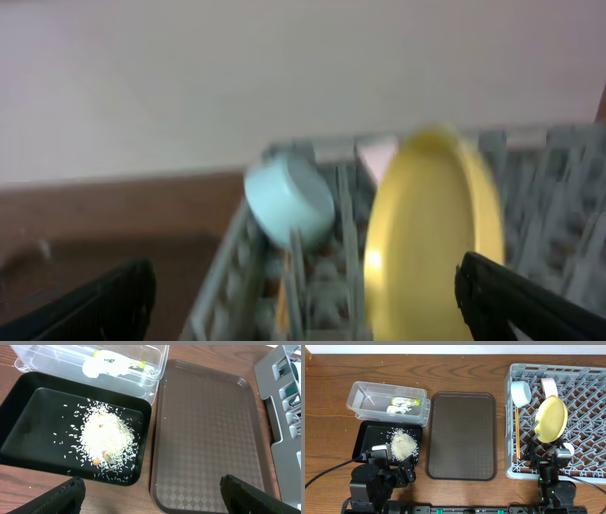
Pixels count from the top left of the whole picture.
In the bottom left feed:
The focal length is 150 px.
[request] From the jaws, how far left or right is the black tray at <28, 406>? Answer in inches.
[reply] left 10.2 inches
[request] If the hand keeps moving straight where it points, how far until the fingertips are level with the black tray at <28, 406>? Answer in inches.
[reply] 9.3 inches
